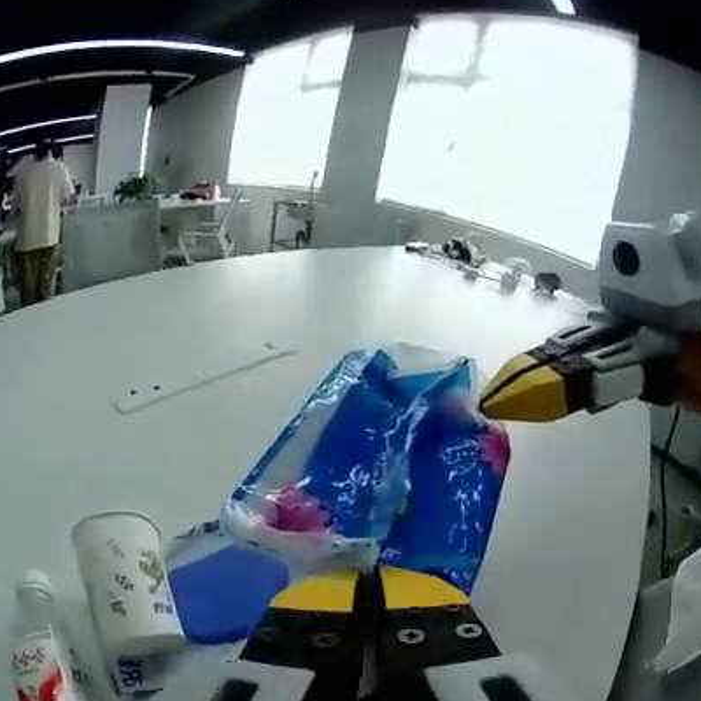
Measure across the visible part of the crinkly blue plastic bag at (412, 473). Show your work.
Physical span ≈ 9.9 cm
Endpoints: (278, 440), (497, 495)
Apparent span = √((497 − 278)² + (495 − 440)²) = 226 px
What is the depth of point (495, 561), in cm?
30.4
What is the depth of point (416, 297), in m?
0.93
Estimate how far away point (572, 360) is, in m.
0.20
